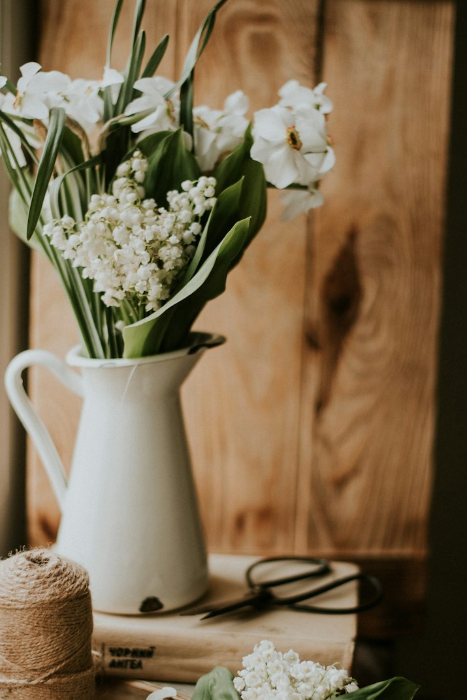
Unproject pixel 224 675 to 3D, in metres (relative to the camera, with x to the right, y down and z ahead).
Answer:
(-0.01, 0.26, 0.68)

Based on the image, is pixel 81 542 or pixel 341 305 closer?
pixel 81 542

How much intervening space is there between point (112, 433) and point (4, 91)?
0.40 meters

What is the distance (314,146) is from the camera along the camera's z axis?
0.78 meters

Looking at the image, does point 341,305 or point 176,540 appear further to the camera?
point 341,305

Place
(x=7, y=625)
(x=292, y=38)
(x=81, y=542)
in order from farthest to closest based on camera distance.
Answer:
(x=292, y=38) > (x=81, y=542) > (x=7, y=625)

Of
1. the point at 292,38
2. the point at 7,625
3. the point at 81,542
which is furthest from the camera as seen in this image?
the point at 292,38

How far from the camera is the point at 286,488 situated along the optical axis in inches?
44.6

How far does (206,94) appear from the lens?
1.07m

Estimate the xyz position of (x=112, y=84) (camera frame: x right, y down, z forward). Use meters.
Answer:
(-0.11, -0.24, 0.78)

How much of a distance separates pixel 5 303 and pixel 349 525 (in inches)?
21.1

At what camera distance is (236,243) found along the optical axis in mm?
729

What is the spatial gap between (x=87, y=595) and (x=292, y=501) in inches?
19.3

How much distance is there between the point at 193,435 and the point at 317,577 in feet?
0.86

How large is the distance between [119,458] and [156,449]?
36mm

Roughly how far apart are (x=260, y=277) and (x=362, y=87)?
10.4 inches

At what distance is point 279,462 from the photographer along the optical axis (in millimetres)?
1129

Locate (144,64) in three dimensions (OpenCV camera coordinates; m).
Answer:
(-0.11, -0.34, 1.04)

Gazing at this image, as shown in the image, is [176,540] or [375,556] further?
[375,556]

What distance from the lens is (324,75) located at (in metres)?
1.07

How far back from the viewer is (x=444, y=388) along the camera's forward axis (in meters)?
1.47

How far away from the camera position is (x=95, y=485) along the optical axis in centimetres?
83

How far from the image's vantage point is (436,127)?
3.53ft
